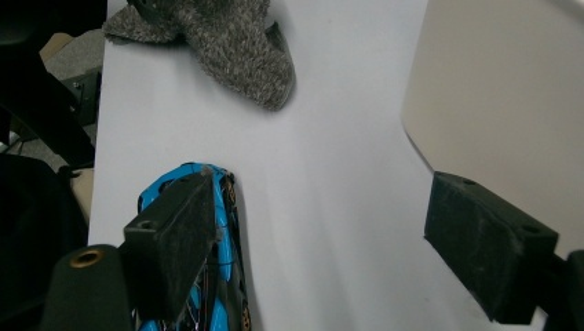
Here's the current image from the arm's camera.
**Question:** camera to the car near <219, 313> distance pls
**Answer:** 170 millimetres

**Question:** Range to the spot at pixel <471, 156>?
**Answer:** 176 millimetres

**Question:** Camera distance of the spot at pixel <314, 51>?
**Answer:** 305 millimetres

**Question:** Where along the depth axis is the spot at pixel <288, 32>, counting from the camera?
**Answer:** 324 millimetres

